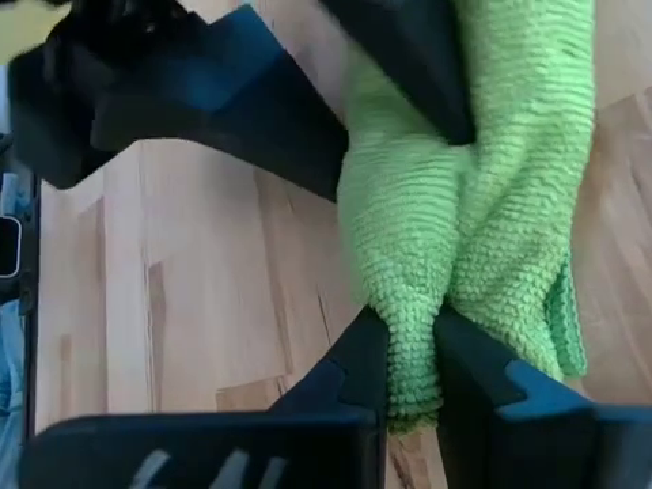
Give me the depth of the point at <515, 209>.
=> ~8.9 cm
Between the point at <317, 387> and the point at <251, 390>, what's the distance?
=> ~8.8 cm
How much farther off is the point at <109, 270> than the point at <419, 211>?
=> ~12.2 cm
Can you tell how much farther the camera is from the point at <251, 390> than from the point at <317, 387>?
=> ~8.1 cm
